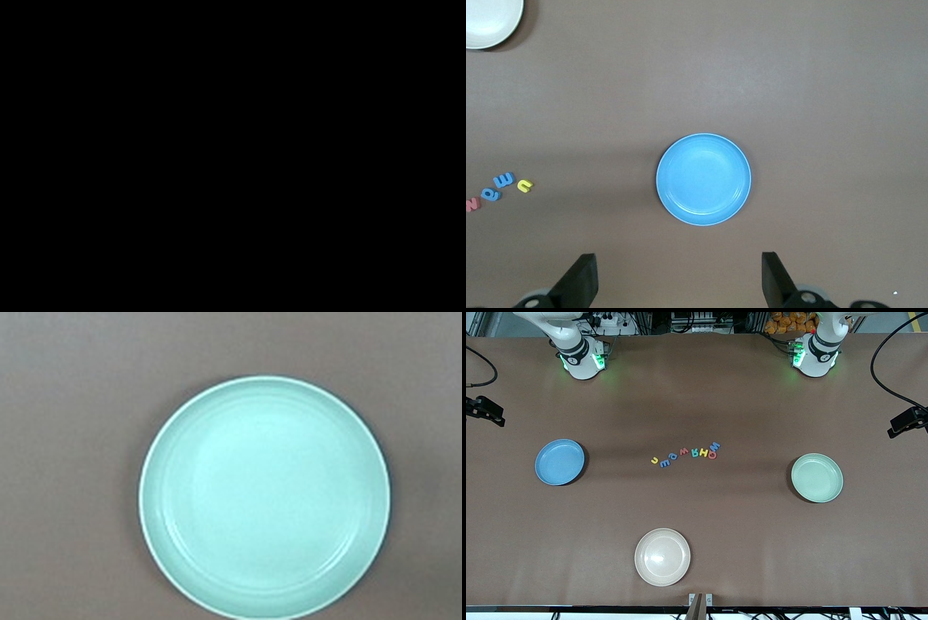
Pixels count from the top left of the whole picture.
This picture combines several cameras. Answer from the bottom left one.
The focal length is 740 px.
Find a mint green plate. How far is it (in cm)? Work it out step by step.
Position in the image: (264, 499)
Edge pixels: (176, 411), (352, 587)
Apparent span = √((352 - 176)² + (587 - 411)²) = 249 px
True span ≈ 20.1 cm
Depth = focal length · true span / apparent span = 740 · 20.1 / 249 = 59.7 cm
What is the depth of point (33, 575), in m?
0.621
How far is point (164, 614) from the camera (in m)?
0.629
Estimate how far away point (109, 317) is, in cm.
59.0
